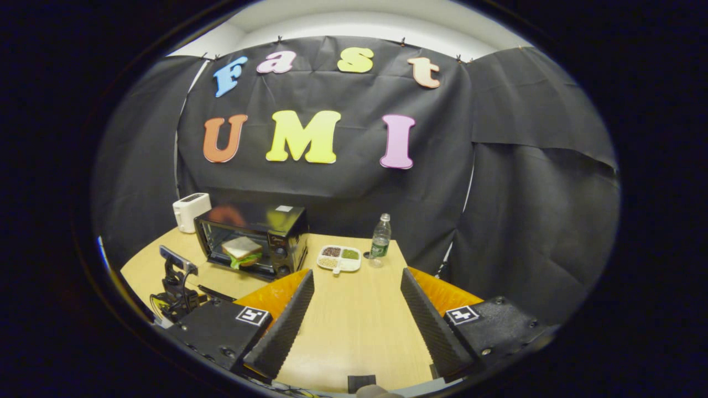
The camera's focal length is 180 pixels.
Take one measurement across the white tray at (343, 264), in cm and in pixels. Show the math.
True size ~ 15.5 cm
Edges: (317, 257), (360, 263)
Size in pixels = sqrt((360 - 317)**2 + (263 - 257)**2) = 43 px
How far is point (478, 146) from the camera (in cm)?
67.0
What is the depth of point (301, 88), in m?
0.645
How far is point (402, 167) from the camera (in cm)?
73.4
